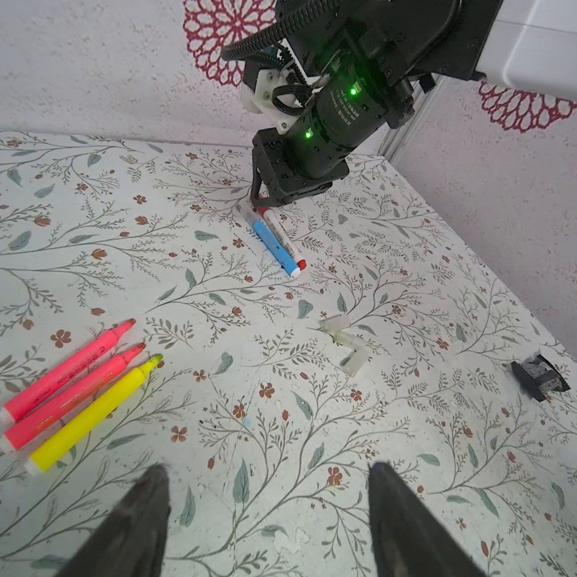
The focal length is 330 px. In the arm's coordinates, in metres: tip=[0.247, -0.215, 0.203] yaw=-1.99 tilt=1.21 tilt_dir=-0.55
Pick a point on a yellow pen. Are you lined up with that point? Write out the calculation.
Yellow pen: pixel (96, 412)
Going straight down, the gripper lands at: (179, 559)
Error right in the picture ≈ -0.081 m
Error up in the picture ≈ 0.086 m
Picture right, in the arm's axes = (cos(yaw), sin(yaw)) = (cos(-1.99), sin(-1.99)) = (-0.407, -0.913)
Picture up, in the arm's axes = (-sin(yaw), cos(yaw)) = (0.913, -0.407)
Move = error right · picture right + error up · picture up = -0.081 · (-0.407, -0.913) + 0.086 · (0.913, -0.407) = (0.111, 0.039) m
Target = tip + move = (0.247, -0.215) + (0.111, 0.039) = (0.358, -0.176) m
Distance to move = √(0.111² + 0.039²) = 0.118 m
Lined up (within 0.02 m)? 0.118 ≥ 0.02, so no
